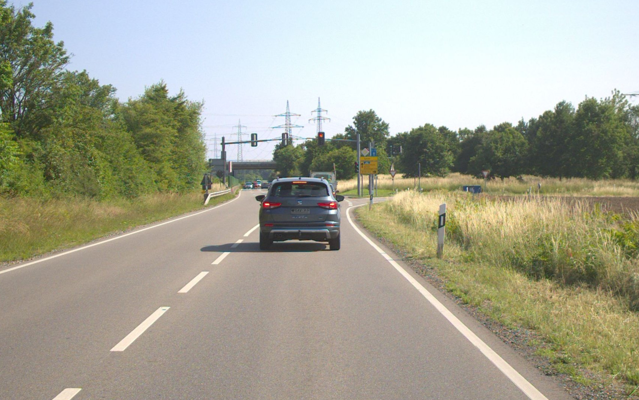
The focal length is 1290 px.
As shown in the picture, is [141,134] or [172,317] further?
[141,134]

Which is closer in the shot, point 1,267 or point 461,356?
point 461,356

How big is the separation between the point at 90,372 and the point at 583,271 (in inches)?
438

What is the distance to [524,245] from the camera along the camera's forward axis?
967 inches

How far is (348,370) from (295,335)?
2281 millimetres

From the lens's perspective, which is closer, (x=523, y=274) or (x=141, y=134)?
(x=523, y=274)

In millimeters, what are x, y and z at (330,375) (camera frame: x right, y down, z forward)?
(91, 1355, 10026)

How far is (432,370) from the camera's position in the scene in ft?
34.3

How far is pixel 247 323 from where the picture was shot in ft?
45.3

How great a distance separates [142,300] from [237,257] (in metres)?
8.59

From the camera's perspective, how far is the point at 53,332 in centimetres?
1273

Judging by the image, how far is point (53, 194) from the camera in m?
44.4

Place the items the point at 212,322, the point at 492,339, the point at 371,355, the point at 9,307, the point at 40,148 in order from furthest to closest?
the point at 40,148 → the point at 9,307 → the point at 212,322 → the point at 492,339 → the point at 371,355

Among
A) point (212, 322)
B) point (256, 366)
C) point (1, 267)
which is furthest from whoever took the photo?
point (1, 267)

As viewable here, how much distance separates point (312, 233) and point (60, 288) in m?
9.99

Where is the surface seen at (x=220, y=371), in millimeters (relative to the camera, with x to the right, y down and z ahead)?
(-792, 1361, 10299)

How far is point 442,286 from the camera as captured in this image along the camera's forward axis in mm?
18904

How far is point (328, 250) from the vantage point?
91.4 feet

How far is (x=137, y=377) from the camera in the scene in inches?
392

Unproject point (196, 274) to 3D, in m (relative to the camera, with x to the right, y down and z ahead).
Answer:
(-1.96, 1.18, 20.49)

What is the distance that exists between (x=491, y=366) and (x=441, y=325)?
297 centimetres

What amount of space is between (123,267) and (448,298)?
24.9 ft

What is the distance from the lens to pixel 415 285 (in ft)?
61.7
